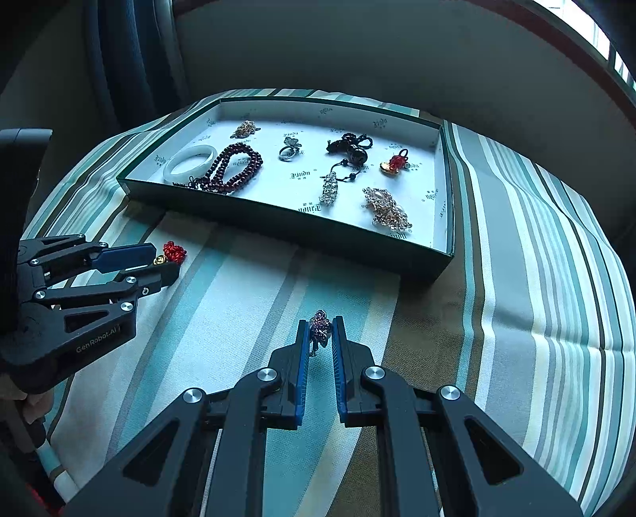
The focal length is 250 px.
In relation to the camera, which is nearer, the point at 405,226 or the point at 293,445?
the point at 293,445

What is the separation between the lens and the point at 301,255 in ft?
0.568

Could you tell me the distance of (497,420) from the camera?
0.102 metres

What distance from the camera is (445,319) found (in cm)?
14.5

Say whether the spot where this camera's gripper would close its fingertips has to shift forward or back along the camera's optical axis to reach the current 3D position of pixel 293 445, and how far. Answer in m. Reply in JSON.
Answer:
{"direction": "back", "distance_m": 0.023}

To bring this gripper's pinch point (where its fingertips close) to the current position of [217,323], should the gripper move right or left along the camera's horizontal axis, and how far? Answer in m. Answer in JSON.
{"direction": "left", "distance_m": 0.068}

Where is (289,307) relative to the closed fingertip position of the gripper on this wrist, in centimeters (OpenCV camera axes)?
(-2.1, -1.0, 2.3)

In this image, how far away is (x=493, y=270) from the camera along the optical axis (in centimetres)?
16.5

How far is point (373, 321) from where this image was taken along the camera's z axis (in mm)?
146

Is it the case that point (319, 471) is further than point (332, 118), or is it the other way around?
point (332, 118)

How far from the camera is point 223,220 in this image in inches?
7.26

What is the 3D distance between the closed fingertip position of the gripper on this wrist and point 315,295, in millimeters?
33

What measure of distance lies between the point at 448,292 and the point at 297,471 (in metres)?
0.151

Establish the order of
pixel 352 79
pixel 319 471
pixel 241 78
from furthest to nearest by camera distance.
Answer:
pixel 241 78, pixel 352 79, pixel 319 471

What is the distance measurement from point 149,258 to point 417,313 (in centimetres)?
20.4

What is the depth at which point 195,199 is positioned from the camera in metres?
0.171

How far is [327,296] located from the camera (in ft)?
0.513

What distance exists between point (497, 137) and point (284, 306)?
2.573ft

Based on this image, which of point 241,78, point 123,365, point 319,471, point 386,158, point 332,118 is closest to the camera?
point 319,471

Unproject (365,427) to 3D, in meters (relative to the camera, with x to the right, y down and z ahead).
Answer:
(0.025, 0.090, 0.112)

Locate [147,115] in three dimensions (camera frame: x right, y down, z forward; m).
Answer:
(-0.611, -0.532, 0.564)

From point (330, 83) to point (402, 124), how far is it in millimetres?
498

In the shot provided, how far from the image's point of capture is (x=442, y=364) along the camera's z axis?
12.8cm

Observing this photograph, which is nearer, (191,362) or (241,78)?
(191,362)

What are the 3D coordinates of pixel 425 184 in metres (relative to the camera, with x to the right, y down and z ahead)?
(0.106, -0.082, 0.220)

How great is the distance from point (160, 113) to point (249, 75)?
357mm

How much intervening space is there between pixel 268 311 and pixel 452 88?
2.380ft
